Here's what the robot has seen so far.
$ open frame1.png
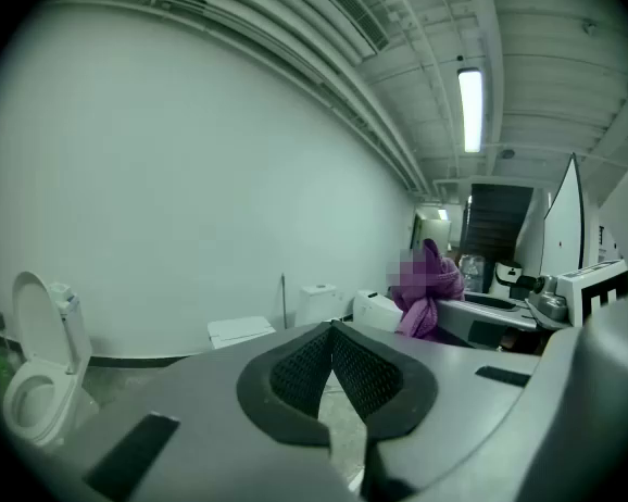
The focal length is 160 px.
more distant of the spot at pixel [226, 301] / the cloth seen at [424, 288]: spot at pixel [226, 301]
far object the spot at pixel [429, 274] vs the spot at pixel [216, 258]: spot at pixel [216, 258]
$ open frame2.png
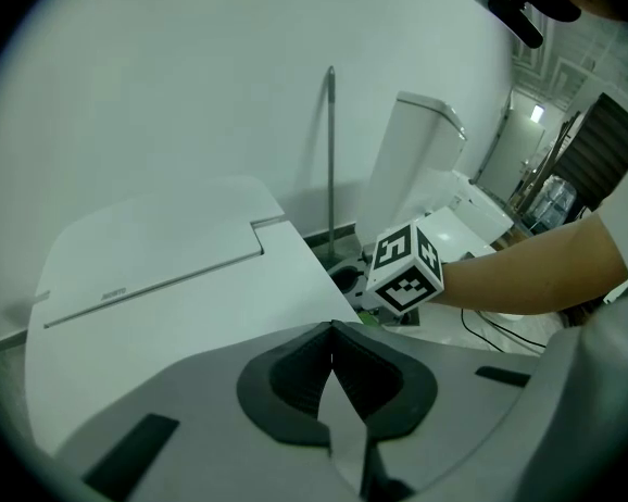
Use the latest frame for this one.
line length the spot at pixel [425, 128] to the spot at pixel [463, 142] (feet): 1
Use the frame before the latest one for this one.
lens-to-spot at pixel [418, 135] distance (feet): 6
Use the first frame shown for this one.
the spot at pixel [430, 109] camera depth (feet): 4
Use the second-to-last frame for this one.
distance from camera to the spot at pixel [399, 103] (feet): 5
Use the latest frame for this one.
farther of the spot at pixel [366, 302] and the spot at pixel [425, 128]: spot at pixel [425, 128]
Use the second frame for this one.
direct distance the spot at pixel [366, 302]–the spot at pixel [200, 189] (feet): 1
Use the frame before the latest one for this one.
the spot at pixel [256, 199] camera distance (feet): 4
